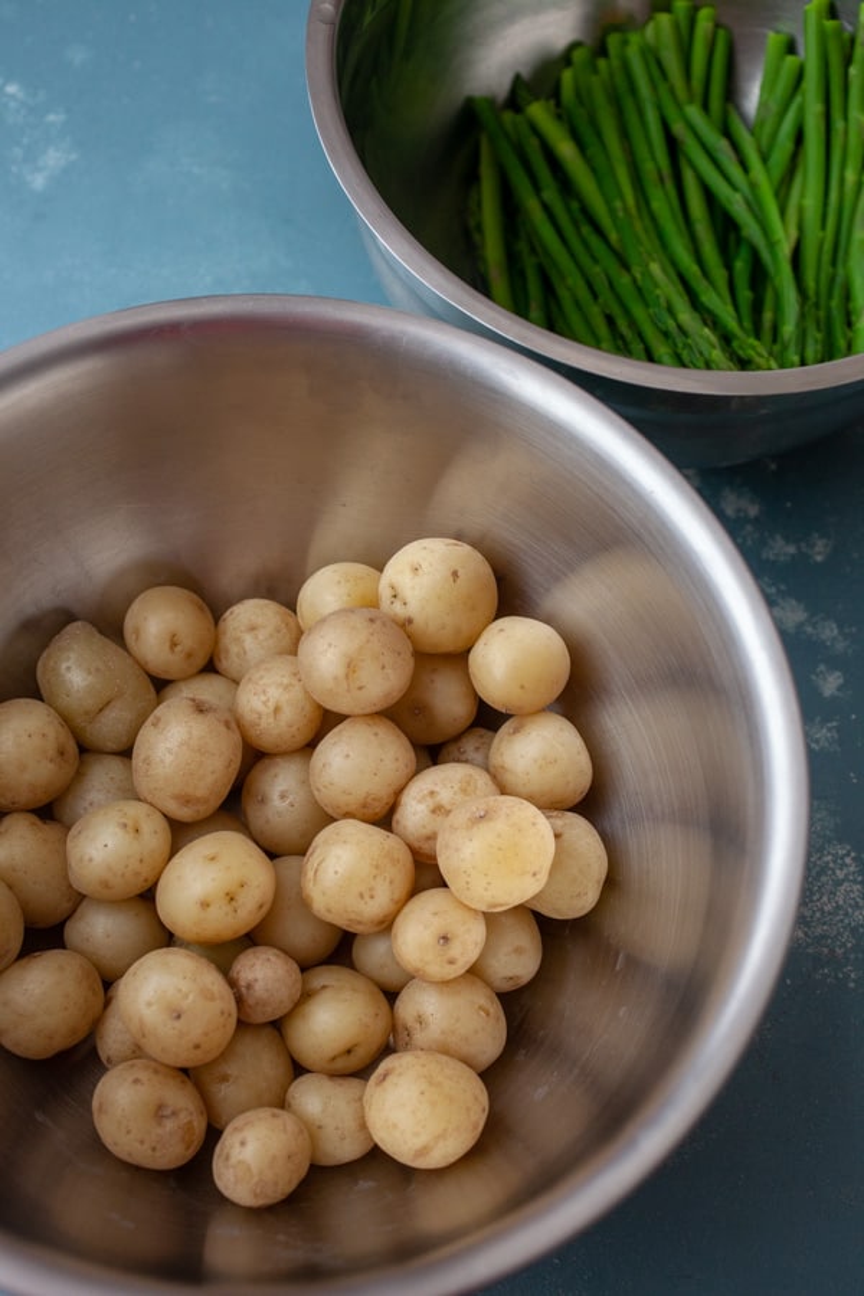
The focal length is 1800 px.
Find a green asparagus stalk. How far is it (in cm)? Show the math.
Position in the image: (494, 226)
Edge pixels: (484, 131), (504, 308)
Apparent size = sqrt((504 - 484)^2 + (308 - 131)^2) = 178 px
Real size ≈ 6.9 cm
Depth = focal length * real size / apparent size = 1800 * 6.9 / 178 = 69.8 cm
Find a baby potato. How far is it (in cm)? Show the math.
Position in the image: (95, 687)
Edge pixels: (58, 634), (133, 742)
Apparent size = sqrt((133 - 58)^2 + (742 - 634)^2) = 131 px
Real size ≈ 4.1 cm
Depth = focal length * real size / apparent size = 1800 * 4.1 / 131 = 56.3 cm
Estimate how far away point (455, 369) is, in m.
0.543
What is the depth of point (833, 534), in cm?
68.1
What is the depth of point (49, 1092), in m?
0.517
